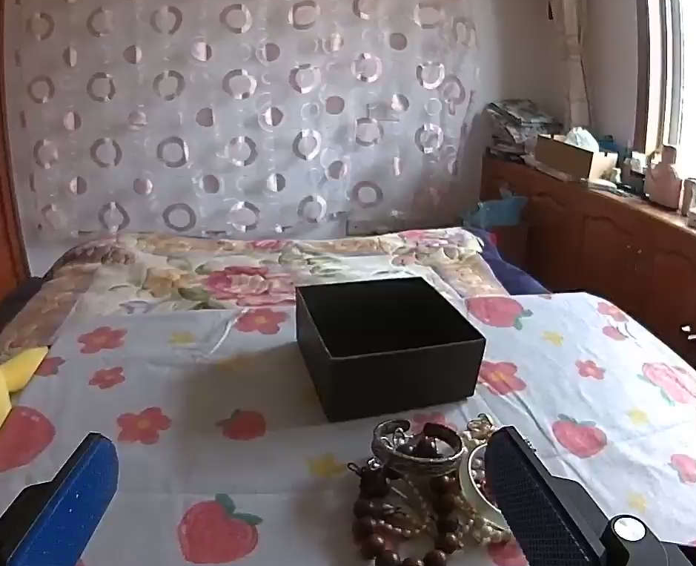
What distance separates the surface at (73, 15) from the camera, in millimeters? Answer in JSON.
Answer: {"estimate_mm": 1543}
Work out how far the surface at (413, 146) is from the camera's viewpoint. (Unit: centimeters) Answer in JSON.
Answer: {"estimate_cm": 219.1}
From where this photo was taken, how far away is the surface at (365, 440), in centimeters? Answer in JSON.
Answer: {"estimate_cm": 31.2}
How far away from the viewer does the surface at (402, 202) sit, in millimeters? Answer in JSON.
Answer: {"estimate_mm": 2289}
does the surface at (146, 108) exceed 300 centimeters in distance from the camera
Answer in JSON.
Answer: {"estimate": false}
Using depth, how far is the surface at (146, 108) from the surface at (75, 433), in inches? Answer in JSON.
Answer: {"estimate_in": 75.6}
